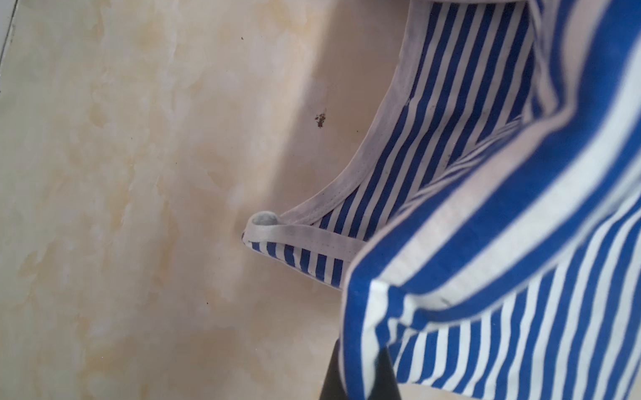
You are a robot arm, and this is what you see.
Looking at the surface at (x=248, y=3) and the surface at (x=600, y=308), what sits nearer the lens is the surface at (x=600, y=308).
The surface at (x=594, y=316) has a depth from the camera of 12.5 cm.
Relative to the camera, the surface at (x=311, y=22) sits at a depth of 18.1 cm.
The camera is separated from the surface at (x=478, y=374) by 14.4 cm.
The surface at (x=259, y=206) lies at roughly 19.5 cm from the camera.
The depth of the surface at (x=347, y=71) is 17.2 cm.
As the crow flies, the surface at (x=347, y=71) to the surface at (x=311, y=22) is 4.0 cm.
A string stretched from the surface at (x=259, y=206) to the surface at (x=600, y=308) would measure 19.9 cm.
